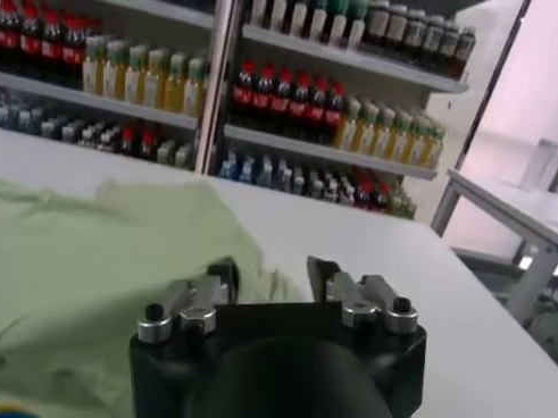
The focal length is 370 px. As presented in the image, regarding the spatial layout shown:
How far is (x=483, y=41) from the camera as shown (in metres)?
1.43

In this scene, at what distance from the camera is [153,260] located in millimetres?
384

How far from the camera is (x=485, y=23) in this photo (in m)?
1.43

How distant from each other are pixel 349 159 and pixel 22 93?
138.5cm

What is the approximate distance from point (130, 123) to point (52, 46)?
1.280ft

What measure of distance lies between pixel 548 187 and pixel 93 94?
7.912 ft

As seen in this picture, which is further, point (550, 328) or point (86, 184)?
point (550, 328)

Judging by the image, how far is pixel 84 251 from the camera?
14.69 inches

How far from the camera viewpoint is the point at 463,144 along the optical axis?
4.622ft

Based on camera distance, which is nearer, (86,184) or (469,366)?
(469,366)

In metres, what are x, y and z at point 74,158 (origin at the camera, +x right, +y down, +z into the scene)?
(-0.320, -0.079, 0.580)

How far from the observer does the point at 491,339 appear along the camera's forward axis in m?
0.41

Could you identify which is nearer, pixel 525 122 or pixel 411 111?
pixel 411 111

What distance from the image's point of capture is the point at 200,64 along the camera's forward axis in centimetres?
136.4

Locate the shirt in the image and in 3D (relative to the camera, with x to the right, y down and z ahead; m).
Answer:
(48, 250), at (-0.227, 0.041, 0.364)

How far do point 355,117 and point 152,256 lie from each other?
1.20m

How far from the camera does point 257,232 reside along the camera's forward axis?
1.691 feet

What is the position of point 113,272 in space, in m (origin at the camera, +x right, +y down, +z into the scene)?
(-0.158, 0.060, 0.354)
